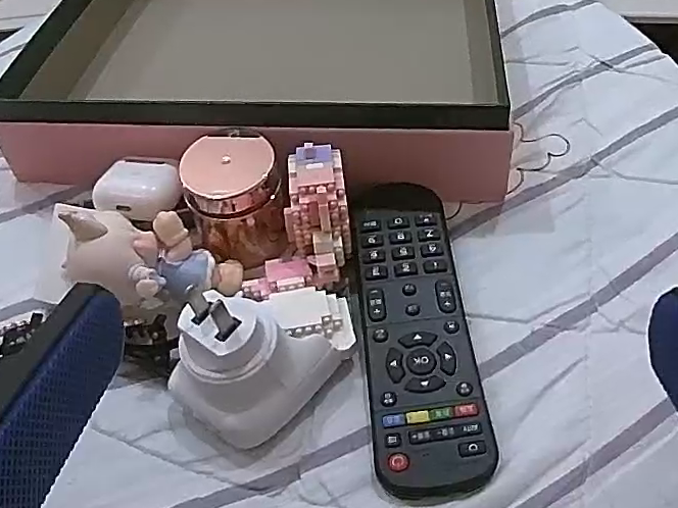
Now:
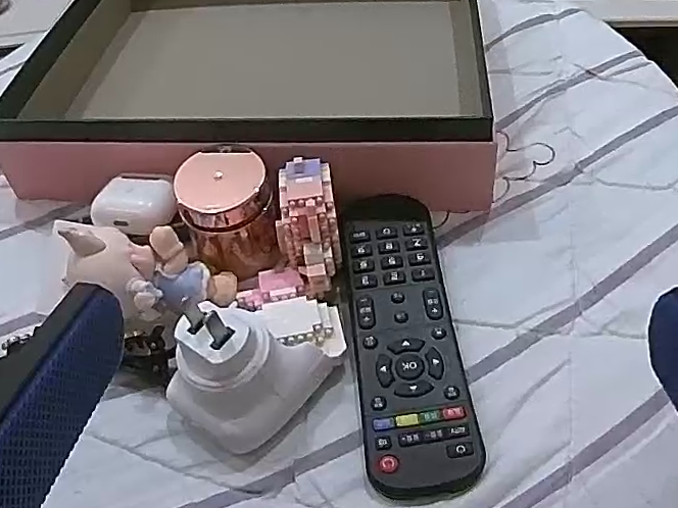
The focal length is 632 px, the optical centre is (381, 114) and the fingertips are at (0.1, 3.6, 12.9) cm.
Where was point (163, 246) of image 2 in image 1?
[168, 232]
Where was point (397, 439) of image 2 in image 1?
[407, 436]
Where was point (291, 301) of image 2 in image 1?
[299, 291]
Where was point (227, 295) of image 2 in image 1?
[232, 284]
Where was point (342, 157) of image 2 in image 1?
[353, 143]
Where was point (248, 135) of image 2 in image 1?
[257, 119]
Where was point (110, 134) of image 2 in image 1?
[114, 116]
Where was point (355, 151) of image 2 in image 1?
[366, 138]
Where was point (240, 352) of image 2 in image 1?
[247, 344]
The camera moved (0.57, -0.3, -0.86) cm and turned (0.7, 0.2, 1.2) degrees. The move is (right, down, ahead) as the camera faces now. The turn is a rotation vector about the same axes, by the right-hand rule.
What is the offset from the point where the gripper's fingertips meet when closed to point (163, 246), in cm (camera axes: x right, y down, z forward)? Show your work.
Match in image 1: (168, 232)
Lens distortion: too large to triangulate
Depth ≈ 26.1 cm
Right of the camera ≈ -9.5 cm
Down from the camera ≈ 5.8 cm
From the fingertips = (right, down, depth) - fingertips = (-9.5, 5.8, 26.1) - (0.1, 3.6, 12.9) = (-9.6, 2.2, 13.2) cm
If I closed now, would that point be between the fingertips? no
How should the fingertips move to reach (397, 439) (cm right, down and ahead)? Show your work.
Match in image 1: (407, 436)
Lens distortion: too large to triangulate
Depth ≈ 21.9 cm
Right of the camera ≈ 0.6 cm
Down from the camera ≈ 12.4 cm
From the fingertips = (right, down, depth) - fingertips = (0.6, 12.4, 21.9) - (0.1, 3.6, 12.9) = (0.5, 8.8, 9.0) cm
If I closed now, would that point be between the fingertips? no
